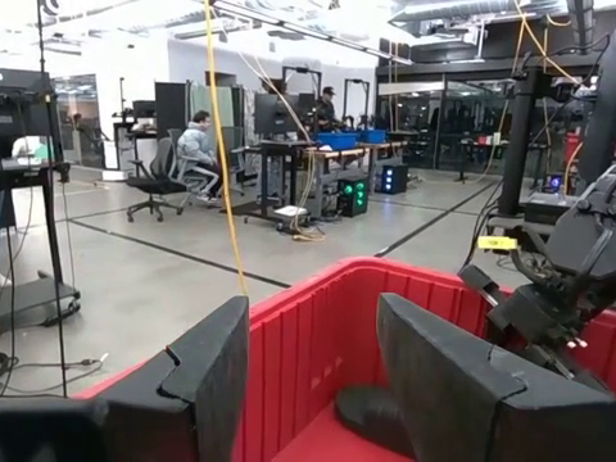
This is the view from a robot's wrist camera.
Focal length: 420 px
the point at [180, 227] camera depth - 4.23 m
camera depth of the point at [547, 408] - 0.05 m
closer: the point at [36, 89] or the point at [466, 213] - the point at [36, 89]
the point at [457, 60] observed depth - 5.56 m
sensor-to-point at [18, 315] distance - 2.25 m
